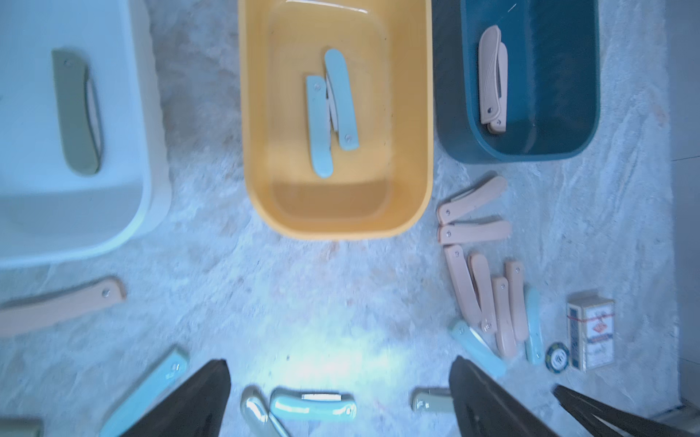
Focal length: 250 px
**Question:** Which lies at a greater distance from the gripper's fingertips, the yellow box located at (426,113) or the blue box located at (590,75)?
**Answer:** the blue box

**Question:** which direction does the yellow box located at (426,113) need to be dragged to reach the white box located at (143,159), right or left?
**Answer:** left

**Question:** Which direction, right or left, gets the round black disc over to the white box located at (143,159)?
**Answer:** left

